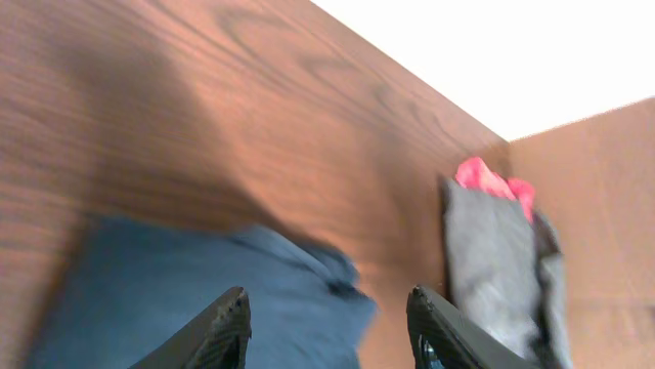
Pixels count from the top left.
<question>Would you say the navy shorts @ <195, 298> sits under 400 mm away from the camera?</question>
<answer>yes</answer>
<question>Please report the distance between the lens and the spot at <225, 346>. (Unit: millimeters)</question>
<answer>The spot at <225, 346> sits about 74 mm away.</answer>
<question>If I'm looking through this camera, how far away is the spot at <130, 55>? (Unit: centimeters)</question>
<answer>I'd estimate 24.9 cm.</answer>
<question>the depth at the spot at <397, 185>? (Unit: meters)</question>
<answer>I'd say 0.466 m.</answer>
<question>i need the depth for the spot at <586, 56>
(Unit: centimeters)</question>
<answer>Its depth is about 54.7 cm.</answer>
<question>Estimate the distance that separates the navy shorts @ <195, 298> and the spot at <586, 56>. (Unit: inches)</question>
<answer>About 26.6 in apart.</answer>
